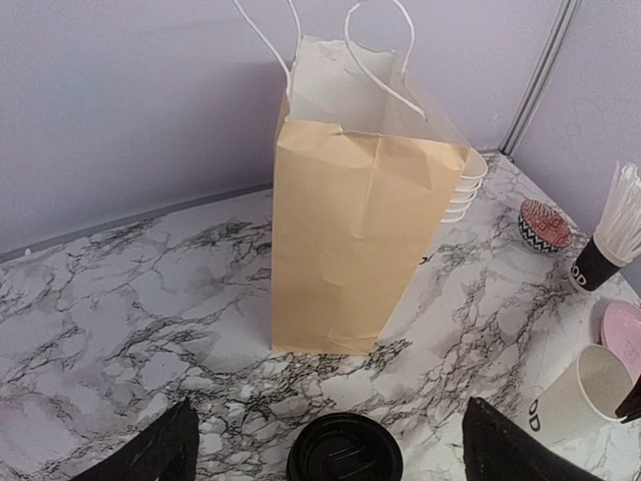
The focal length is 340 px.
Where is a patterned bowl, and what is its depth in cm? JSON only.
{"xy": [544, 229], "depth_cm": 51.6}
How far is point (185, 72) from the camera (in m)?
0.371
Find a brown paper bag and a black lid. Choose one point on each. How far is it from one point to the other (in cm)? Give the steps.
Brown paper bag: at (371, 167), depth ≈ 18.8 cm
Black lid: at (344, 446), depth ≈ 25.4 cm
Gap in the image plane ≈ 21.5 cm
Depth gap = 25.4 - 18.8 = 6.6 cm
Straight-line distance = √(gap in the image plane² + depth gap²) = √(21.5² + 6.6²) = 22.5 cm
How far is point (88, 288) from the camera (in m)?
0.372
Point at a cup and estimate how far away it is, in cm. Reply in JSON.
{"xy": [579, 403], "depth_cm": 22.4}
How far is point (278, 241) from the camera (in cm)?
23.0
